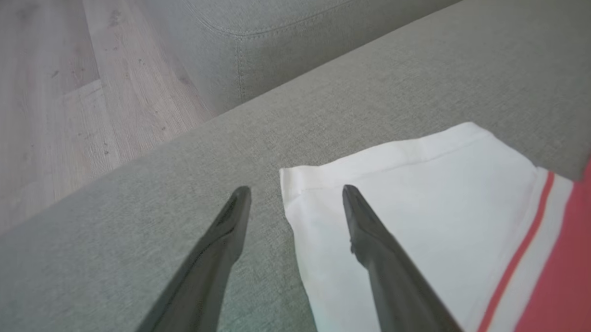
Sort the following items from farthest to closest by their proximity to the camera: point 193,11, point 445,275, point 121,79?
point 121,79 > point 193,11 > point 445,275

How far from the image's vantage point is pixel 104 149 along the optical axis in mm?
621

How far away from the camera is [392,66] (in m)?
0.20

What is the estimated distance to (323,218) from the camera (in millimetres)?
130

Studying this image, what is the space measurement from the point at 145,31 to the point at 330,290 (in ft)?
3.73

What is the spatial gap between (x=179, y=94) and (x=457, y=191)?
0.77m

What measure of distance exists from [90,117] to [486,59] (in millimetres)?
912

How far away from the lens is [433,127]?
15.8cm

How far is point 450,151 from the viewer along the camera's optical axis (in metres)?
0.14

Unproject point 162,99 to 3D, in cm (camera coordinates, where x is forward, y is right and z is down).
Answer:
(70.6, -40.1, -20.1)

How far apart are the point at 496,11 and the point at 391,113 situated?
21.2 centimetres

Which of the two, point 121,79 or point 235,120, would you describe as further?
point 121,79

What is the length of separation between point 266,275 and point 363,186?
0.07m

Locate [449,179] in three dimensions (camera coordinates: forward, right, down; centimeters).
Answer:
(13.2, 8.7, 0.8)

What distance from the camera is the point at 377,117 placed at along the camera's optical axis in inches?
6.62

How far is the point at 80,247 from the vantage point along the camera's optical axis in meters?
0.14

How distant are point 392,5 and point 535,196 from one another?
36.1cm

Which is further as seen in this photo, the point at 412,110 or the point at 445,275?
the point at 412,110

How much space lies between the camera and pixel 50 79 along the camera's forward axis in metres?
0.78

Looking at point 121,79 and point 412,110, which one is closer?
point 412,110

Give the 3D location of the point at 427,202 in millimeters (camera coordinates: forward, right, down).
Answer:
(129, 73, 20)

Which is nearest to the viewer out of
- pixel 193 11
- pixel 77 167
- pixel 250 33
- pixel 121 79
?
pixel 250 33

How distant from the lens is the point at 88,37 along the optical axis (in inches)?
34.98
